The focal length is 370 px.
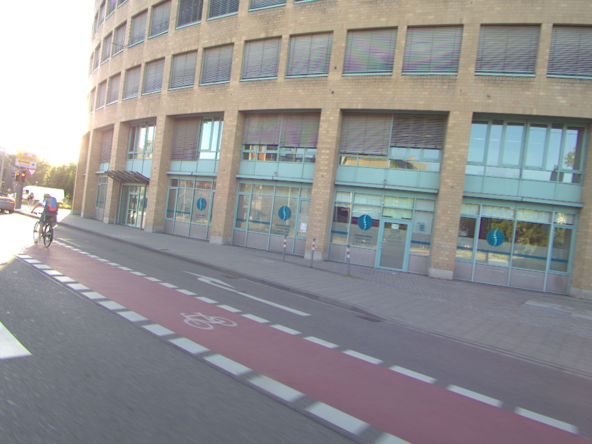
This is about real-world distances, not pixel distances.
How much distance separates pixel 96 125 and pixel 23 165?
10703 millimetres

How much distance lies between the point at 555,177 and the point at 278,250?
13.6 meters

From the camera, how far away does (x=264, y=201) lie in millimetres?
18828

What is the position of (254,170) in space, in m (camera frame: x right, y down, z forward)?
(-2.19, -2.60, 19.17)

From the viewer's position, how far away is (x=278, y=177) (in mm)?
18469

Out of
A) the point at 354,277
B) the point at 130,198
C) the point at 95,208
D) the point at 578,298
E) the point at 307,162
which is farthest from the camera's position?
the point at 95,208

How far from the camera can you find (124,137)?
2539 centimetres

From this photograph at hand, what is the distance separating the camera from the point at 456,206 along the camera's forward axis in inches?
593

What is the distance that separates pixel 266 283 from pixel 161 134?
15.1 m

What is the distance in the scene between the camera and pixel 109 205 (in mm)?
25179

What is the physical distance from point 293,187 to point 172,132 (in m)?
9.11

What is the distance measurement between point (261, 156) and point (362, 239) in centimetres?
850

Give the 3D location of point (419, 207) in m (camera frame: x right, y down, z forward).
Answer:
(5.49, -0.64, 16.27)

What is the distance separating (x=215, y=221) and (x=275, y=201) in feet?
11.2

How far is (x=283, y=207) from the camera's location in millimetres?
18315

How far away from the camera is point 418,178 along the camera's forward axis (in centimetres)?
1619

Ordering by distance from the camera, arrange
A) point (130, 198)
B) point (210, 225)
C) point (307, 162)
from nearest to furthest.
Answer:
point (307, 162)
point (210, 225)
point (130, 198)

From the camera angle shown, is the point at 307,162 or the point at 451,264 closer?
the point at 451,264

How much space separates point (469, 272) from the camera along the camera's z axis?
15526mm

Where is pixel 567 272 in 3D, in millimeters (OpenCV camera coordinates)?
(11029, 1995, 14851)

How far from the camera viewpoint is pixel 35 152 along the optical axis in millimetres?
33698

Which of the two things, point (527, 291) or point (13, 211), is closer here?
point (527, 291)

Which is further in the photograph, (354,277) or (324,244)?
(324,244)
